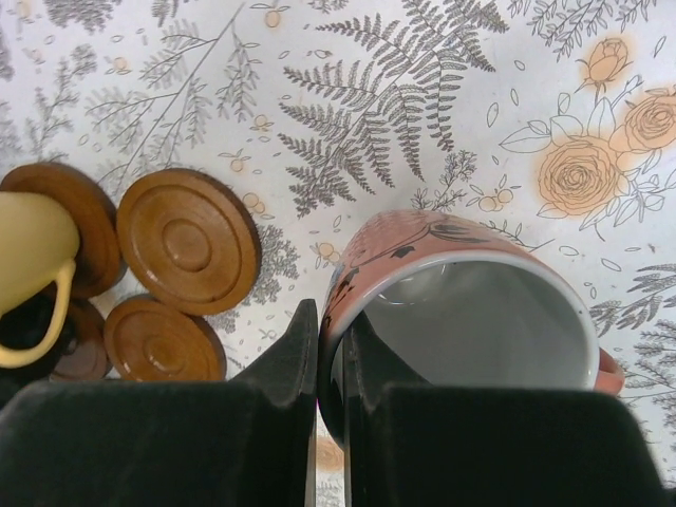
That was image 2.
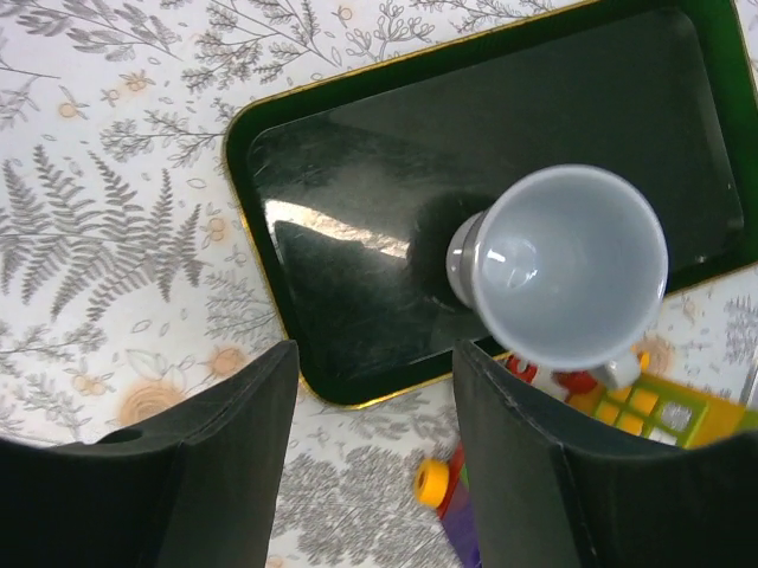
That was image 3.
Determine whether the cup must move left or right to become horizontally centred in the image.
Left.
